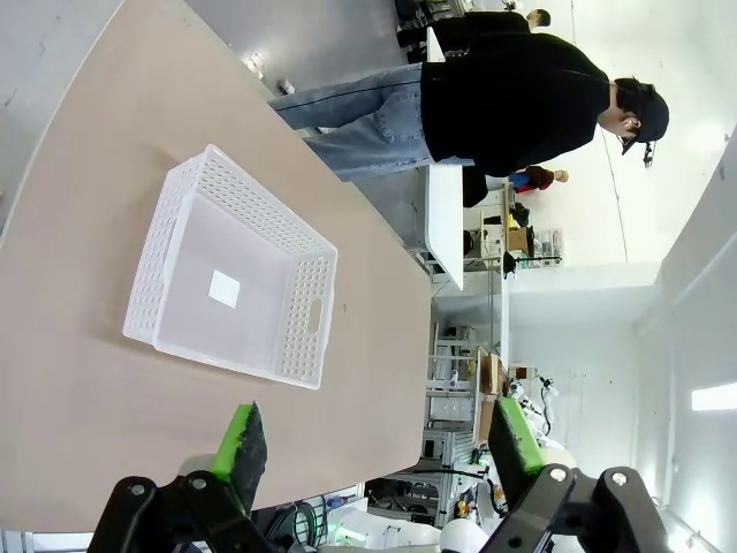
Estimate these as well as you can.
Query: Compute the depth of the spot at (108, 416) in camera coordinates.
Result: Relative to the camera, the spot at (108, 416) sits at a depth of 34 cm.
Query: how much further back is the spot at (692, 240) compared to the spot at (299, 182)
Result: The difference in camera distance, the spot at (692, 240) minus the spot at (299, 182), is 171 cm.
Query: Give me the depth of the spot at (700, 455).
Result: Relative to the camera, the spot at (700, 455) sits at a depth of 193 cm.
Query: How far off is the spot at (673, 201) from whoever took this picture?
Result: The camera is separated from the spot at (673, 201) by 323 cm.
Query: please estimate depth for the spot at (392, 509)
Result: Measured from the camera, the spot at (392, 509) is 257 cm away.
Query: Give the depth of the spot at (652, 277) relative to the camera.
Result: By my estimate, the spot at (652, 277) is 329 cm from the camera.
